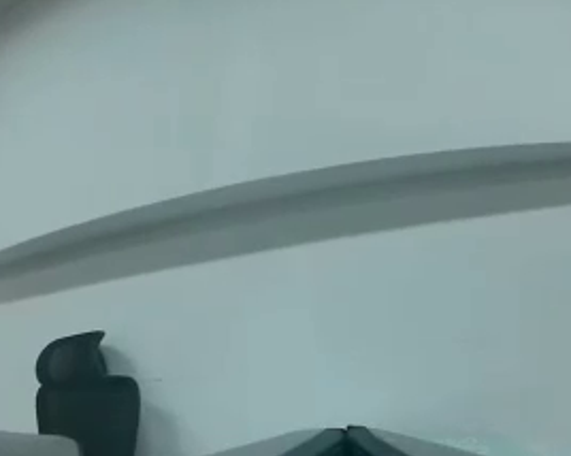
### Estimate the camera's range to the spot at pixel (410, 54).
92.4 cm

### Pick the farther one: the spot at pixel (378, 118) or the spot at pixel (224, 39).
The spot at pixel (224, 39)

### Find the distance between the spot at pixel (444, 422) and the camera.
73.5 cm

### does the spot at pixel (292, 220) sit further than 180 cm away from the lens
No

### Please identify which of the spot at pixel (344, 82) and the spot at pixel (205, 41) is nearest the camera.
The spot at pixel (344, 82)

